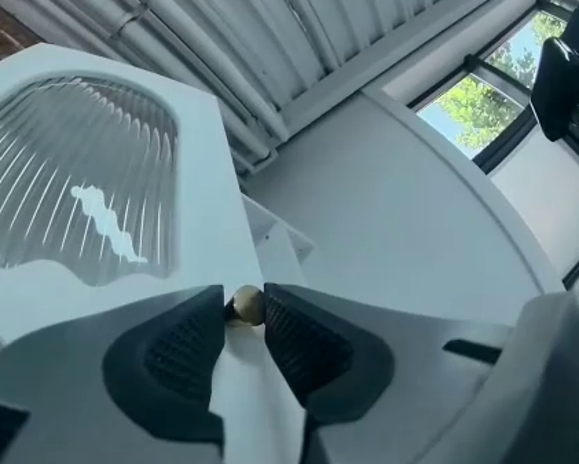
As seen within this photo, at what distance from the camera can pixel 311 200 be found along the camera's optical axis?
129.2 centimetres

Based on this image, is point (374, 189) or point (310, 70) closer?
point (374, 189)

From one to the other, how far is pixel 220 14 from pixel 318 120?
1.043 metres

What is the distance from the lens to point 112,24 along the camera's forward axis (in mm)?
372

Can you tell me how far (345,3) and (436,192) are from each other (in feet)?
4.645

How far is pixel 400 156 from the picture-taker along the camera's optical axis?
3.683 feet

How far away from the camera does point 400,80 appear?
1.329m

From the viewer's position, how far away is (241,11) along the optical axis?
80.4 cm

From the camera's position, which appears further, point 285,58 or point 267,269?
point 285,58

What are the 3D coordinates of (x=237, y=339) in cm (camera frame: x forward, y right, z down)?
(12.5, -3.0, 6.8)

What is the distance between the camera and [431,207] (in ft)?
3.210

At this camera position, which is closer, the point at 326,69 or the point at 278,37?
the point at 278,37

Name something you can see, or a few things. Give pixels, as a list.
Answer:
- small brass knob [248, 303]

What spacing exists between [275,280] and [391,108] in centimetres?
134.7

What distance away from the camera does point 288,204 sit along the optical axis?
4.465 feet

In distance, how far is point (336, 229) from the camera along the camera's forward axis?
1.167m

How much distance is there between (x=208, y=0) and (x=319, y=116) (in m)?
1.142

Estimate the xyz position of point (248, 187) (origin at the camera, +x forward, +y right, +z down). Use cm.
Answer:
(157.1, -31.8, -34.0)
